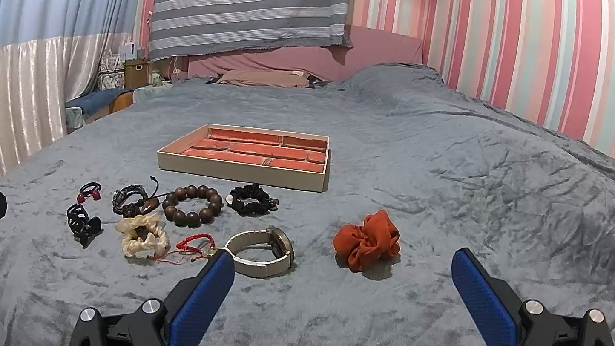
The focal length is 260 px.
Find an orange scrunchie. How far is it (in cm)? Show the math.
Pixel: (360, 246)
Endpoints: (338, 254), (397, 228)
Apparent span = √((397 − 338)² + (254 − 228)²) = 64 px
True span ≈ 7.4 cm
Distance = focal length × true span / apparent span = 260 × 7.4 / 64 = 30.1 cm
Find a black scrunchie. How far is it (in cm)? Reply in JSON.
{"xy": [263, 203], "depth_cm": 36.9}
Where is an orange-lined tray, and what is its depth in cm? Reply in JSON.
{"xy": [268, 157], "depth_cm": 55.8}
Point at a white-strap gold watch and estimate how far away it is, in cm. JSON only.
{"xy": [273, 236], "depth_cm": 29.1}
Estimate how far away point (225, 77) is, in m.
1.716
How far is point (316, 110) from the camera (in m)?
1.089
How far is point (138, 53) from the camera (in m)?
1.674
